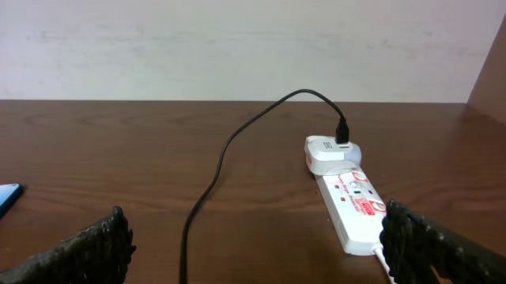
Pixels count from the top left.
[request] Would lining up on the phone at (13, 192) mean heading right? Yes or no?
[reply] no
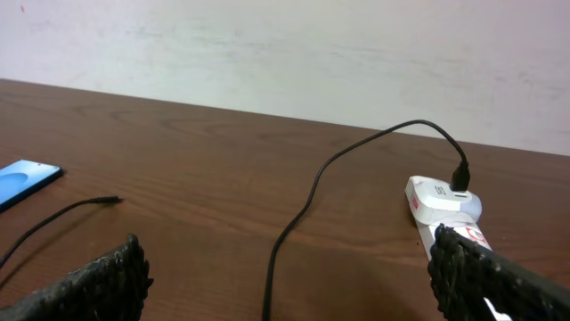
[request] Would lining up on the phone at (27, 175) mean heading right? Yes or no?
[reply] no
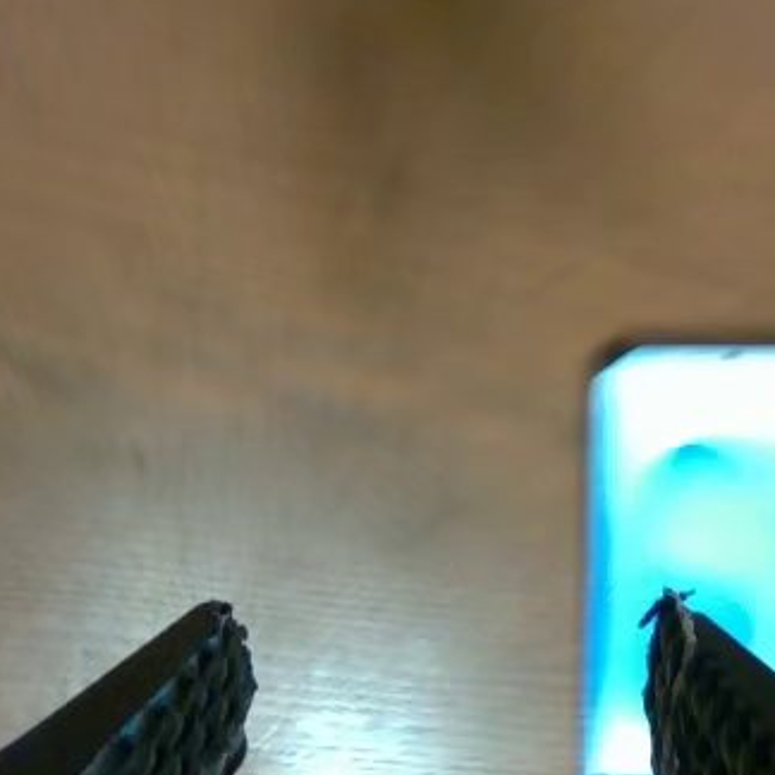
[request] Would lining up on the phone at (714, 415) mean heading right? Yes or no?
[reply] yes
